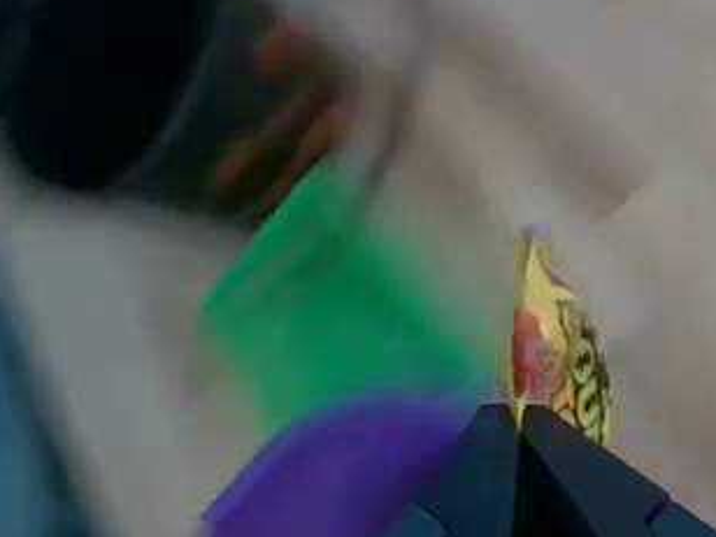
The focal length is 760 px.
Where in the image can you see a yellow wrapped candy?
(561, 361)

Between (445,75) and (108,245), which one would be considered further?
(108,245)

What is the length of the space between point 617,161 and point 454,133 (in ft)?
0.323

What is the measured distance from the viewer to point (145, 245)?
0.557 meters

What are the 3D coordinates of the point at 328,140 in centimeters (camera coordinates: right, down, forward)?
(-1.5, -7.4, 44.9)

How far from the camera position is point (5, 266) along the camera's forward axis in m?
0.644

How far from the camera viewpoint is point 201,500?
48.1 cm

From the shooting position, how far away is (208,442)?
0.488 m

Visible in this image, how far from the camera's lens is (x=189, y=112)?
1.176 ft

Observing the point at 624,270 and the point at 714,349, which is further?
the point at 624,270

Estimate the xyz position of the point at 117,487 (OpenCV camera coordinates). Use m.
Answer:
(-0.160, 0.148, 0.524)

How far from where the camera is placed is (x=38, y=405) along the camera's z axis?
586 millimetres

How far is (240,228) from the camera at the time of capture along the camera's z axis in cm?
48.4

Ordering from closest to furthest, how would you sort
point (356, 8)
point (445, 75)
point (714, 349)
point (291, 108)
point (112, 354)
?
point (714, 349)
point (291, 108)
point (445, 75)
point (356, 8)
point (112, 354)

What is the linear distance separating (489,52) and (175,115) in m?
0.182

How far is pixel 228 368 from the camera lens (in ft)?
1.608

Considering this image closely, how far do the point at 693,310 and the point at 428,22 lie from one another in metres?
0.236

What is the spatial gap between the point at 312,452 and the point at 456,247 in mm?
165
